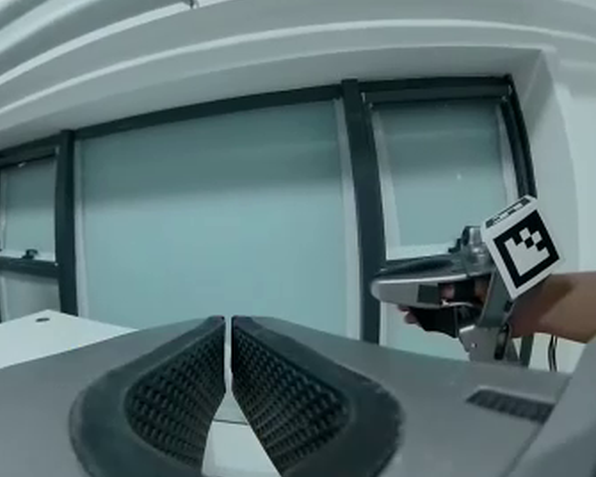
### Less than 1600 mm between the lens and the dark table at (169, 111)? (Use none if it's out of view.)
none

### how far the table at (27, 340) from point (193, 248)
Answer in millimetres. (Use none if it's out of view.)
~860 mm

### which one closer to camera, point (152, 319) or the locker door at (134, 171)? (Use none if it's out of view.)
none

